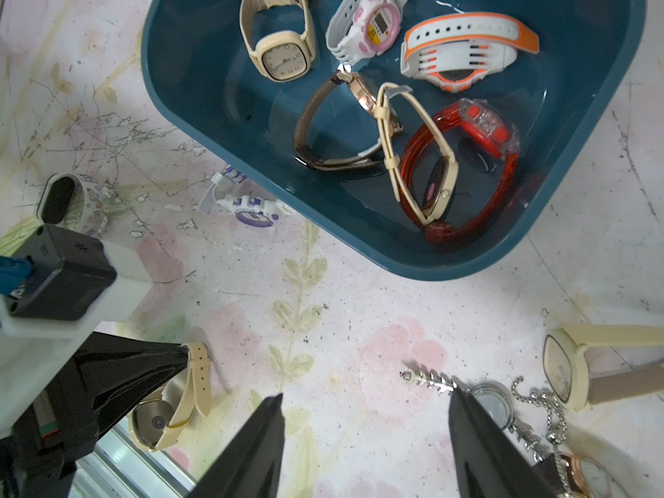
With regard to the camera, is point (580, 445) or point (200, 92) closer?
point (580, 445)

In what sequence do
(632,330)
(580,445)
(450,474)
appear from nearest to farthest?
(632,330) → (580,445) → (450,474)

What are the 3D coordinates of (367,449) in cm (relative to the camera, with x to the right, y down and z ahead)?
(2.6, 12.9, 21.6)

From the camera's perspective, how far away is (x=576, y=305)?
167 millimetres

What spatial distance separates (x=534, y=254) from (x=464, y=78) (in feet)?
0.355

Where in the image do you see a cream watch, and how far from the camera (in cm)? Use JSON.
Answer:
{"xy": [618, 367], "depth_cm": 16.1}

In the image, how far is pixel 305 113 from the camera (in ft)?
0.654

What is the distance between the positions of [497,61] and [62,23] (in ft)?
1.351

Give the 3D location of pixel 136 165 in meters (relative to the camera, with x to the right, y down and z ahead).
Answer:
(-0.173, -0.070, 0.293)

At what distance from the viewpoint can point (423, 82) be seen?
193 mm

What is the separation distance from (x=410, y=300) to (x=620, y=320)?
12.0 centimetres

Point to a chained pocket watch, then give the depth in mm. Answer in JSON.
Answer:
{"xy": [495, 397], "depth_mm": 179}

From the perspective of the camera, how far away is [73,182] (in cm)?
31.5

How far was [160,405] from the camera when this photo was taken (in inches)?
10.44

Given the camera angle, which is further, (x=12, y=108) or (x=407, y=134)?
(x=12, y=108)

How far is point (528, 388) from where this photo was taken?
178 millimetres

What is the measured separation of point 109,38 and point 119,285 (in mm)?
264

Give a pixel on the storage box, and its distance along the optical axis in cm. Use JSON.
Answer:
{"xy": [177, 65], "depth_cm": 21.1}

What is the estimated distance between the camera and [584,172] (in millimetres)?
164

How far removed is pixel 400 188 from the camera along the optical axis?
0.175m
